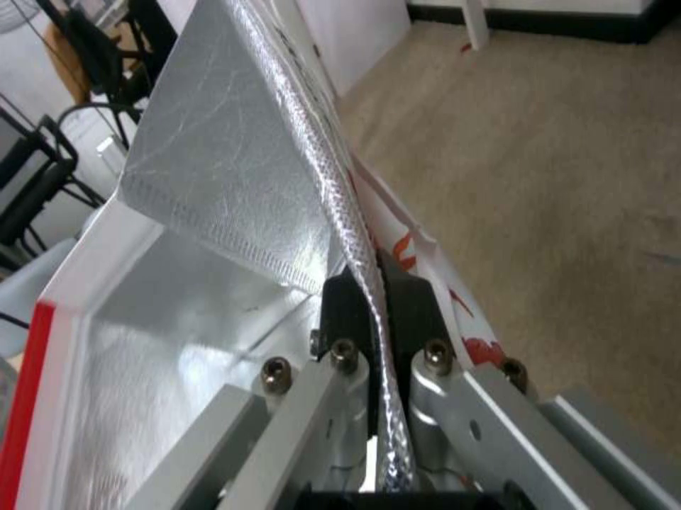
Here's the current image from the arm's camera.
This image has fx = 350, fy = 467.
<question>Is the bag seen at 213,177 further away from the camera than the point at 377,357?
A. Yes
B. No</question>
<answer>A</answer>
<question>Of the point at 189,45 and the point at 282,418, which is a longer way from the camera?
A. the point at 282,418
B. the point at 189,45</question>
<answer>B</answer>
<question>From the point at 386,112, how far is the bag seen at 213,177?
A. 1103 millimeters
B. 2353 millimeters
C. 517 millimeters
D. 242 millimeters</question>
<answer>A</answer>
<question>What's the distance to the point at 587,141 from the camera position?
A. 1094 millimeters
B. 718 millimeters
C. 472 millimeters</question>
<answer>B</answer>
<question>What's the depth to the point at 386,112?
A. 720 millimeters
B. 425 millimeters
C. 1222 millimeters
D. 2071 millimeters</question>
<answer>C</answer>
<question>the depth at the point at 540,49?
A. 948 millimeters
B. 604 millimeters
C. 1486 millimeters
D. 2331 millimeters</question>
<answer>A</answer>
